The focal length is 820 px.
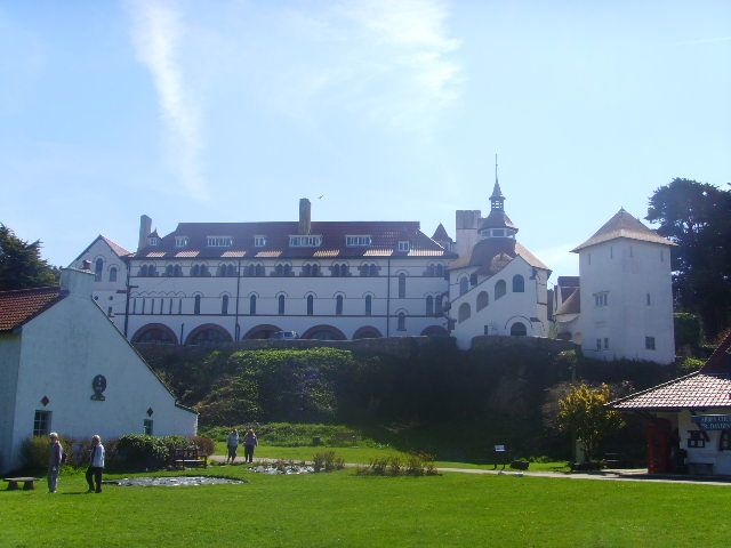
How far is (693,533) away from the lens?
603 inches

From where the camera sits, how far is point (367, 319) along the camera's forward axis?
2835 inches

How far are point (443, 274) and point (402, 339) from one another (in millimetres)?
12387

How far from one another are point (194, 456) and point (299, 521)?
600 inches

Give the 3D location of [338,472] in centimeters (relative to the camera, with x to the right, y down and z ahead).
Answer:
(-98, 725, 3002)

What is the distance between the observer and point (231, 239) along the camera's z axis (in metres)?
76.8

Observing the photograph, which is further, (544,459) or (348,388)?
(348,388)

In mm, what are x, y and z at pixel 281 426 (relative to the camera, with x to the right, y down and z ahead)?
(-5153, 9360, 50344)

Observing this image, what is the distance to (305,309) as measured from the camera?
2867 inches

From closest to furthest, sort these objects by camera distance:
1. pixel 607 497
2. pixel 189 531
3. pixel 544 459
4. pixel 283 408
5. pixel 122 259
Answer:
1. pixel 189 531
2. pixel 607 497
3. pixel 544 459
4. pixel 283 408
5. pixel 122 259

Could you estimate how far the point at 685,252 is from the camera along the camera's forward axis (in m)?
66.9

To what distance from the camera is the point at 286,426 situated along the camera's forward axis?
165ft

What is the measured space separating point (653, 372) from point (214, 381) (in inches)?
1194

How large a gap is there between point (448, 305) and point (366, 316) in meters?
7.89

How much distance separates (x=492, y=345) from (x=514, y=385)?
492cm

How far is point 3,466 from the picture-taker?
28828mm

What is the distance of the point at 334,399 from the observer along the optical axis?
5534 centimetres

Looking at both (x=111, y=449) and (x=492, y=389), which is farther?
(x=492, y=389)

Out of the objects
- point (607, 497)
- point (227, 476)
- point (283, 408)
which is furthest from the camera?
point (283, 408)

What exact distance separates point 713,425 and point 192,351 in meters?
42.9

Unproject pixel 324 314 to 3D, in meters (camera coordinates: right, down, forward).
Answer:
(-3.59, 3.59, 72.62)

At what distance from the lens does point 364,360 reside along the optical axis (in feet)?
196
